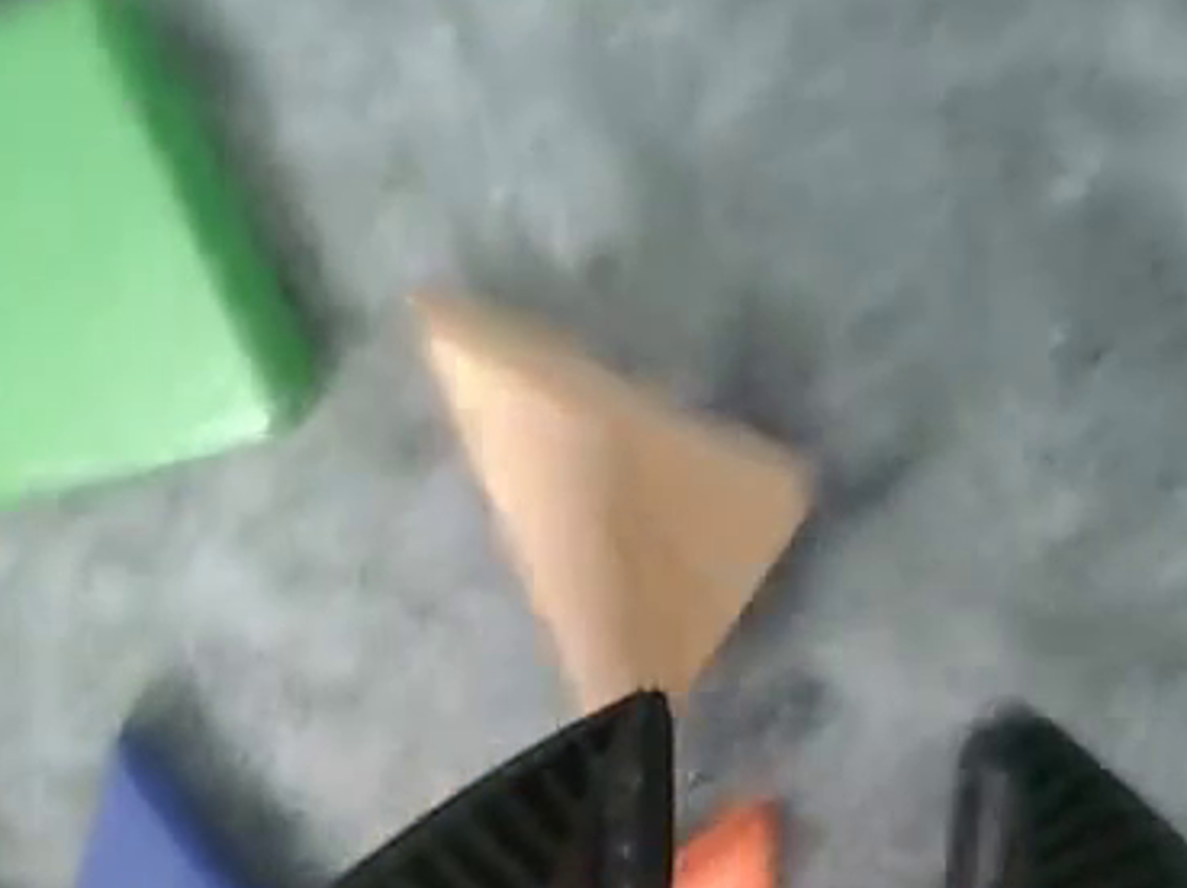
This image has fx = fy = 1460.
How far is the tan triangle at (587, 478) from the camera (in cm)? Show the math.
Real size: about 1.9 cm
Endpoints: (496, 519), (716, 422)
Size in the image = sqrt((716 - 496)^2 + (519 - 422)^2) = 240 px
Depth = focal length * real size / size in the image = 1460 * 1.9 / 240 = 11.6 cm
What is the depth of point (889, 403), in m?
0.118
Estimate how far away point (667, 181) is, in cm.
11.1
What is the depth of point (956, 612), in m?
0.126
